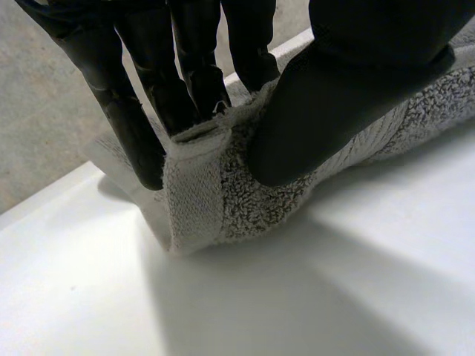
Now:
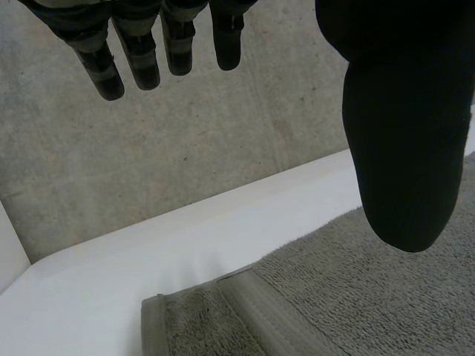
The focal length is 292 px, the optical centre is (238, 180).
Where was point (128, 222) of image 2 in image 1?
[66, 169]
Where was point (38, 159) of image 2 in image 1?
out of view
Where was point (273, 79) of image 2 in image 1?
out of view
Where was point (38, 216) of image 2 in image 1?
out of view
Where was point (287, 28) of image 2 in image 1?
out of view
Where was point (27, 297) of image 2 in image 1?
out of view
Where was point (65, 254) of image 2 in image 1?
[4, 217]
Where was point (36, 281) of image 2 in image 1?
out of view
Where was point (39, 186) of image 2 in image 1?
out of view
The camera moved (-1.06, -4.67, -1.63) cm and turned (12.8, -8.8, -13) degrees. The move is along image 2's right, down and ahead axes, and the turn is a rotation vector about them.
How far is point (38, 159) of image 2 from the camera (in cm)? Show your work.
Match in image 1: out of view, so can't triangulate
Estimated depth ≈ 56.8 cm
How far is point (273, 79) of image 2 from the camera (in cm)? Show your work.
Match in image 1: out of view, so can't triangulate
Estimated depth ≈ 67.5 cm
